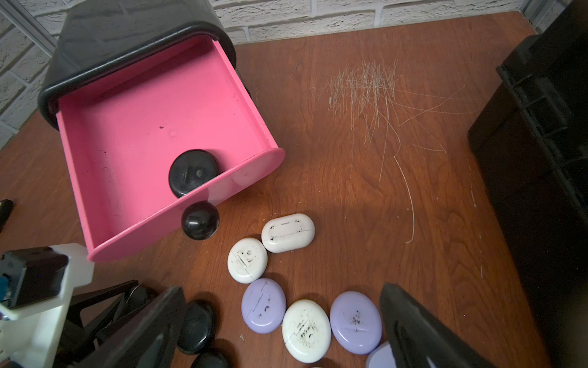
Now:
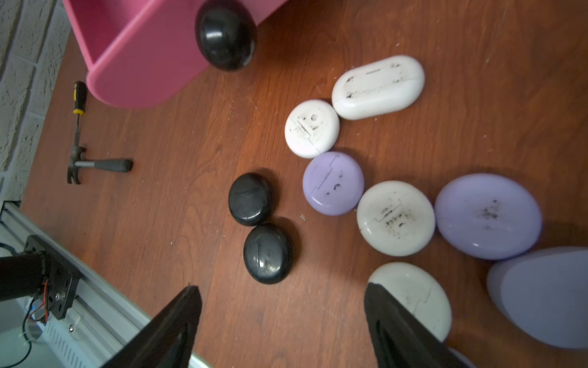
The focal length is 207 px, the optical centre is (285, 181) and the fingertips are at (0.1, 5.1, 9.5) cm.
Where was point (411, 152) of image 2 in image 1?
[314, 275]
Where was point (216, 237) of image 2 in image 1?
out of view
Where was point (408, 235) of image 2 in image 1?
[315, 344]
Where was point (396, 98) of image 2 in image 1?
[300, 241]
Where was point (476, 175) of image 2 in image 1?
[348, 292]
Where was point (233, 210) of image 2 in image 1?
[180, 339]
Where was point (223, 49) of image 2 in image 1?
[198, 230]
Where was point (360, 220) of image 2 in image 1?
[285, 335]
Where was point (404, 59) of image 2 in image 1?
[302, 216]
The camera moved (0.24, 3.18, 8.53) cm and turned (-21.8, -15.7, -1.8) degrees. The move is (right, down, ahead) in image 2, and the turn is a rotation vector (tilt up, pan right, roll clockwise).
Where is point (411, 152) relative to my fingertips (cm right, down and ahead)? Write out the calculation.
In image 1: (314, 275)
Lens distortion: small, but non-square pixels can throw off triangulation
Depth by eye ≈ 16.1 cm
Right of the camera ≈ 9.9 cm
Down from the camera ≈ -2.1 cm
From the fingertips = (right, down, depth) - fingertips = (9.9, -2.1, 16.1) - (0.1, 5.1, 9.5) = (9.8, -7.2, 6.6) cm
Between the fingers? no
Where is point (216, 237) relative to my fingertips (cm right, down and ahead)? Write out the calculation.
In image 1: out of view, so can't triangulate
Depth by eye ≈ 22.7 cm
Right of the camera ≈ -7.5 cm
Down from the camera ≈ 5.8 cm
From the fingertips = (right, down, depth) - fingertips = (-7.5, 5.8, 22.7) - (0.1, 5.1, 9.5) = (-7.6, 0.7, 13.2) cm
Between the fingers? no
